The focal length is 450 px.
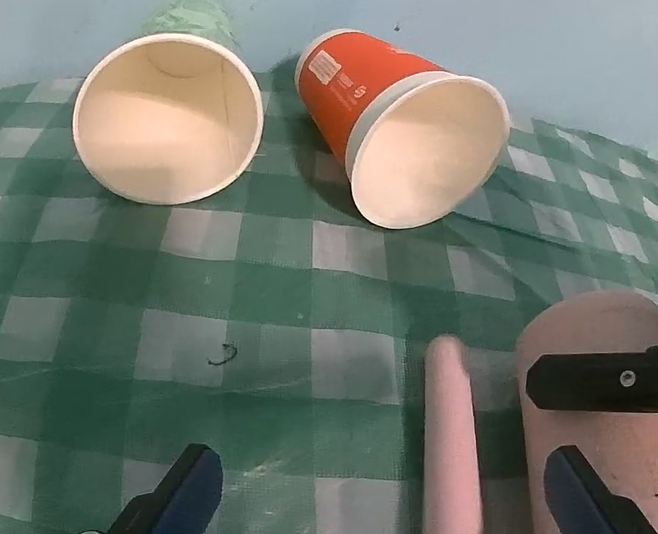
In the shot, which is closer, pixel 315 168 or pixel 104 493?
pixel 104 493

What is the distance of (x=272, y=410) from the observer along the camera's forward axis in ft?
0.54

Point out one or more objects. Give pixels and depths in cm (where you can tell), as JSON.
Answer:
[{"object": "mug", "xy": [603, 416]}, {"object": "green paper cup", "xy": [170, 114], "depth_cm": 22.6}, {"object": "red paper cup", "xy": [406, 129], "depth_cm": 23.6}]

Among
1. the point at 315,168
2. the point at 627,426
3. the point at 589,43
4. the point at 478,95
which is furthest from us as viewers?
the point at 589,43

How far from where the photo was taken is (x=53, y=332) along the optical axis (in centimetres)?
16.3

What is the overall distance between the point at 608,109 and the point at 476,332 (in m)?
0.31

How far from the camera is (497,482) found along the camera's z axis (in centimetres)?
16.0

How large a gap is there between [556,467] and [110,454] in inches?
5.71

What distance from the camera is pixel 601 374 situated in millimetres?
110

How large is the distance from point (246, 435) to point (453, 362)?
0.293 feet

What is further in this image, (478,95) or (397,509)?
(478,95)

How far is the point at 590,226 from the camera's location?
280mm

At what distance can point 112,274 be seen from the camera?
18.5cm

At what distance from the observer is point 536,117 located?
0.36m

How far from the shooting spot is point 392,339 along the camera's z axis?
0.19 meters

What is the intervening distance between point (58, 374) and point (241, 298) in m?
0.09

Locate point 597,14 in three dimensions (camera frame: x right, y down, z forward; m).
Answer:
(0.204, -0.213, 0.275)

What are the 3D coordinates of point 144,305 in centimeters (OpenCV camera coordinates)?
(-7.8, 1.4, 17.9)
